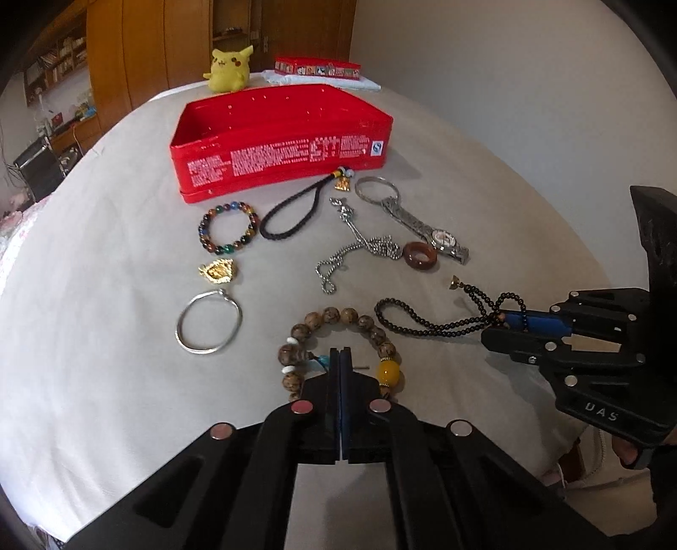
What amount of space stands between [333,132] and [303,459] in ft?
0.898

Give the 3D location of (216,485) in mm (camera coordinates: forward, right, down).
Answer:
(45, -30, 49)

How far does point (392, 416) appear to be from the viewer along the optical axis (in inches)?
2.91

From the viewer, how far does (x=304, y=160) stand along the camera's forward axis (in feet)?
0.825

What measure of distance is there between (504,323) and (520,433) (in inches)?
3.23

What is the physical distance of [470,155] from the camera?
0.390m

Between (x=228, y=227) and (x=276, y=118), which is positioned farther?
(x=276, y=118)

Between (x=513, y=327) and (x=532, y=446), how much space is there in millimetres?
94

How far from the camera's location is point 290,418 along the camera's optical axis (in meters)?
0.072

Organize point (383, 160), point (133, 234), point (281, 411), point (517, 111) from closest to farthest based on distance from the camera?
point (281, 411) → point (133, 234) → point (383, 160) → point (517, 111)

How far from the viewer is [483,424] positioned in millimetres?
132

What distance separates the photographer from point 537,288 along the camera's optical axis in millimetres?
209

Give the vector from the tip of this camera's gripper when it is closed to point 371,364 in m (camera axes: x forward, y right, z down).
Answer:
(0.022, 0.020, 0.011)

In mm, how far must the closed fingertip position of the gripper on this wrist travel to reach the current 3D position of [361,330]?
38

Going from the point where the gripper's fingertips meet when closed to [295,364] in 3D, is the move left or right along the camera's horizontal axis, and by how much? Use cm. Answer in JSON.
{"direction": "left", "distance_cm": 2.5}

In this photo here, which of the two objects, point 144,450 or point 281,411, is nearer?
point 281,411

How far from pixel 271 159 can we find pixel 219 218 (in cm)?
8.0

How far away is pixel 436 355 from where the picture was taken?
0.523 ft

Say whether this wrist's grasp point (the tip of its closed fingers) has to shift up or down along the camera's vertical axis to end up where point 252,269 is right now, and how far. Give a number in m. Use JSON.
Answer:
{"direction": "up", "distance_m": 0.049}

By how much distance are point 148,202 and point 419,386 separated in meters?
0.322

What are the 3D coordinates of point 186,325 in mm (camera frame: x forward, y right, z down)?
(153, -103, 26)

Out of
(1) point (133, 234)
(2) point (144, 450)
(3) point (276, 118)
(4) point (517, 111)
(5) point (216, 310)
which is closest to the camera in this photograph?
(2) point (144, 450)

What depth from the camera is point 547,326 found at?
12.4cm

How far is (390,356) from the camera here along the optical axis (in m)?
0.154

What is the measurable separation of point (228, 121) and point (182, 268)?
0.321m

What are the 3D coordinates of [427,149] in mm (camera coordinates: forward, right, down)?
(366, 147, -228)

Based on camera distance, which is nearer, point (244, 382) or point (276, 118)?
point (244, 382)
